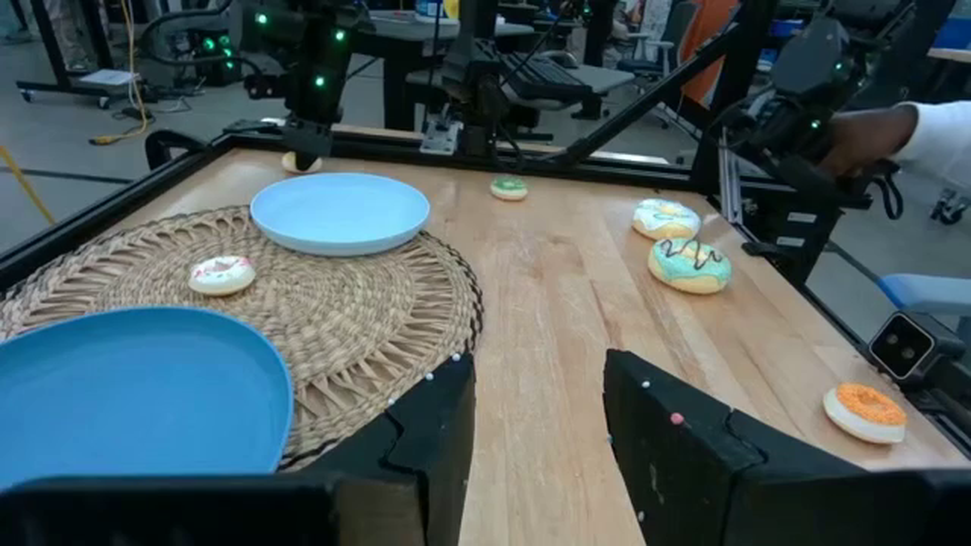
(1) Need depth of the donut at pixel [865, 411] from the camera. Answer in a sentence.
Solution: That's 338 millimetres.
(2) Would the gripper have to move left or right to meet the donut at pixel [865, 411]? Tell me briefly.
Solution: Looks like right.
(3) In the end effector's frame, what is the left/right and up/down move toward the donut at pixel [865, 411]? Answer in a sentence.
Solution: The gripper should go 251 millimetres to the right and 148 millimetres down.
